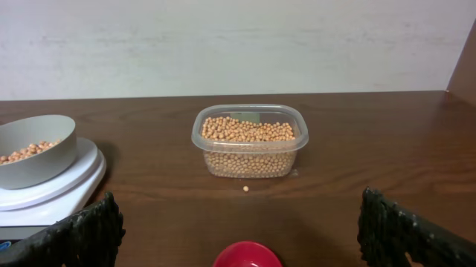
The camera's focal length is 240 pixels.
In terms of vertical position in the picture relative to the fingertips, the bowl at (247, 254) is further down.
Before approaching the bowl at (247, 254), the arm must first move 0.4 inches to the right and 5.0 inches down.
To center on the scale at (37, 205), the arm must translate left.
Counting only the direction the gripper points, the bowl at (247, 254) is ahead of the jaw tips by 3.3 inches.
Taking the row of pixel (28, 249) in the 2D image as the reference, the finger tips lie above it.
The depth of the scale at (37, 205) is 11.3 inches.
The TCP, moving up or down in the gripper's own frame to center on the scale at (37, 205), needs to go 5.0 inches down.
